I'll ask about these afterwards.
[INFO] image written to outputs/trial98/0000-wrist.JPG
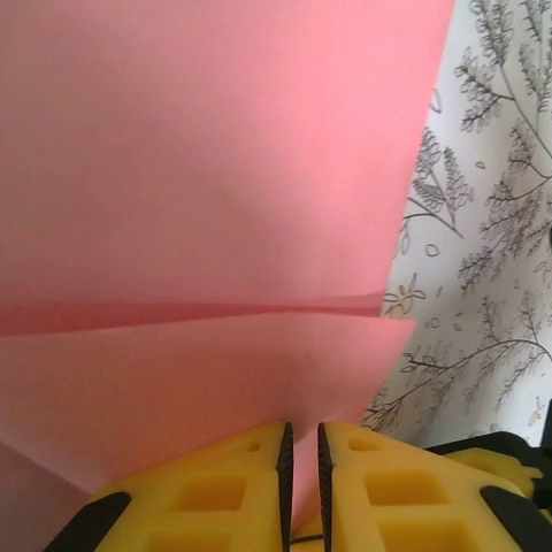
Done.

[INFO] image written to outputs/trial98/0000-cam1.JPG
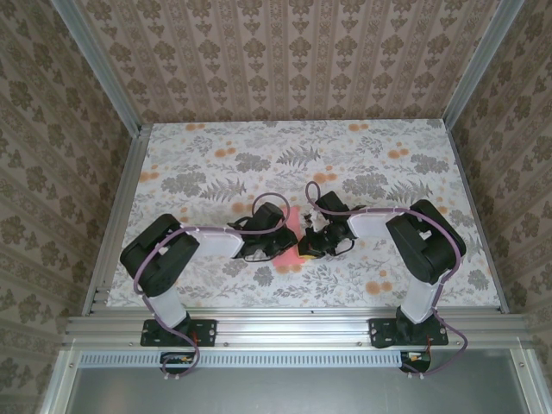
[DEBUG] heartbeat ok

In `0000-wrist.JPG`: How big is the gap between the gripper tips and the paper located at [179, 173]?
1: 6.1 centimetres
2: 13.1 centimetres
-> 1
